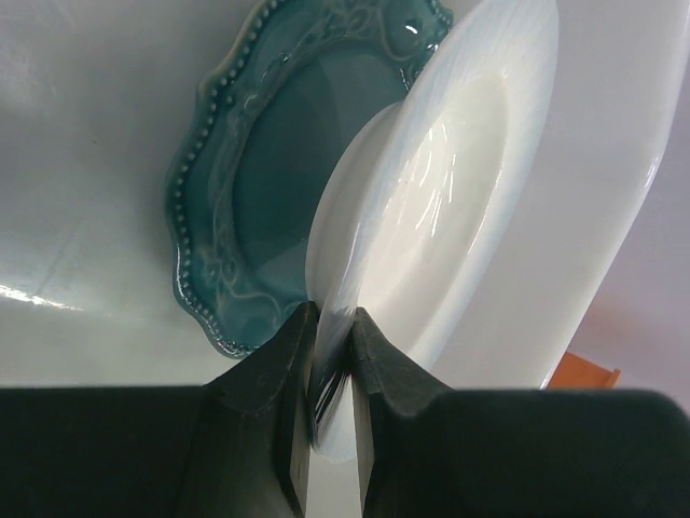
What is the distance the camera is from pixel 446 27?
8.48 inches

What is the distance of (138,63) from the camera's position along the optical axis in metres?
0.141

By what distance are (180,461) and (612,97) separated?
0.937 feet

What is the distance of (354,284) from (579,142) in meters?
0.236

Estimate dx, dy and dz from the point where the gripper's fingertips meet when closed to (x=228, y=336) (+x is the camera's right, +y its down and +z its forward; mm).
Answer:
(-48, 15, 43)

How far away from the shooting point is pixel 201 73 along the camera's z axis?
0.516ft

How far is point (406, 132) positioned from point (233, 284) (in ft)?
0.371

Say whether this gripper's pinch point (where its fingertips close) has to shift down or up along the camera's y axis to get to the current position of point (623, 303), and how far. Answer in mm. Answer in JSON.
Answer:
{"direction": "down", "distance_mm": 39}

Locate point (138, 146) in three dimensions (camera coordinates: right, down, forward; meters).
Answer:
(-0.072, -0.042, 0.152)

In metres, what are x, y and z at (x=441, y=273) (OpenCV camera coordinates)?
(0.054, 0.005, 0.220)

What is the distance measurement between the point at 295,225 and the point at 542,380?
200 mm

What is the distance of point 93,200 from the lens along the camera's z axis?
0.487 ft

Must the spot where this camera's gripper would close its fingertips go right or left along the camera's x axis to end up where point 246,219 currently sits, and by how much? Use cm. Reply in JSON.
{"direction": "left", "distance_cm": 3.9}

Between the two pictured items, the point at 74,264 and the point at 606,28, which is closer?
the point at 74,264

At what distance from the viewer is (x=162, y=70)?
147 mm

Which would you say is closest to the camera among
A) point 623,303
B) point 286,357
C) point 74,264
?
point 286,357

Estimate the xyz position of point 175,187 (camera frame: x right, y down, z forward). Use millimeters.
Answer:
(-55, -26, 144)

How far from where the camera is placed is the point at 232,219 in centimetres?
18.3

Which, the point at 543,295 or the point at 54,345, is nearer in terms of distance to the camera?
the point at 54,345

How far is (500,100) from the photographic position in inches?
6.80

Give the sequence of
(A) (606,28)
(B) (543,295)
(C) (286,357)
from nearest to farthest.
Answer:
(C) (286,357) < (A) (606,28) < (B) (543,295)

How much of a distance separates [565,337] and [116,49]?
297 mm

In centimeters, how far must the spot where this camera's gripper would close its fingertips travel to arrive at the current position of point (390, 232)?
6.0

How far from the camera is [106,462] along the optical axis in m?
0.030

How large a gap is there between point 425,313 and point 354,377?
11.1cm

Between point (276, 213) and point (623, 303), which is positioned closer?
point (276, 213)

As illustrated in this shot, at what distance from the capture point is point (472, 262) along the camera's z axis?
0.227 meters
